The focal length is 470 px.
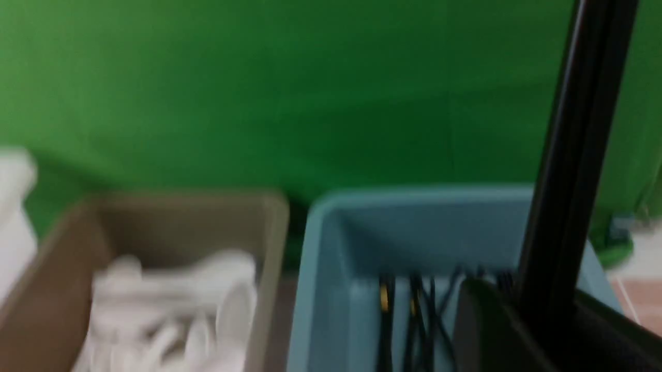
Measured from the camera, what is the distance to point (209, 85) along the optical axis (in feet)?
1.237

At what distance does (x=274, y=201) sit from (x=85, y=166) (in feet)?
0.610

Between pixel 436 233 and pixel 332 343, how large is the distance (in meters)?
0.135

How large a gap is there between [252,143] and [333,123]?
0.074 metres

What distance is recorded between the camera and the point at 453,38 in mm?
347

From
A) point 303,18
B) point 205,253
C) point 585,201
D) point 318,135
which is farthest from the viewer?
point 205,253

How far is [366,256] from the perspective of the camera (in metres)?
0.430

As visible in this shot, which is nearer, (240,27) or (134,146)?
(240,27)

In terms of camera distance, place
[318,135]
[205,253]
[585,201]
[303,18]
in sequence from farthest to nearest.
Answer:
[205,253]
[318,135]
[303,18]
[585,201]

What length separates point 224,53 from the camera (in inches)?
14.09

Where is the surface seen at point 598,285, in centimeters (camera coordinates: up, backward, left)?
(-6.5, -33.5, -18.3)

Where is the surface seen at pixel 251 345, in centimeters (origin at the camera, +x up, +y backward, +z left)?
(-10.0, -30.9, 5.9)

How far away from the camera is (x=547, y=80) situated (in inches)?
14.40

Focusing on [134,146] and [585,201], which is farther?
[134,146]

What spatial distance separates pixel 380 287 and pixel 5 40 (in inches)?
14.56

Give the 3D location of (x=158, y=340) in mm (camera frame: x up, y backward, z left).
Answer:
(-119, -383, 148)

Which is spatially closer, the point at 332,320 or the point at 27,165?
the point at 332,320

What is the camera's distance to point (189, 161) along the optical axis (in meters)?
0.424

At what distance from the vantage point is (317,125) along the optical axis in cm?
39.3

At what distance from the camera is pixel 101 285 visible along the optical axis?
1.386 ft

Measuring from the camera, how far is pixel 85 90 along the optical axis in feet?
1.284

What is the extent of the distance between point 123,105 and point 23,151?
0.115m

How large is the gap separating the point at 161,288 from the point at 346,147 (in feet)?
0.683
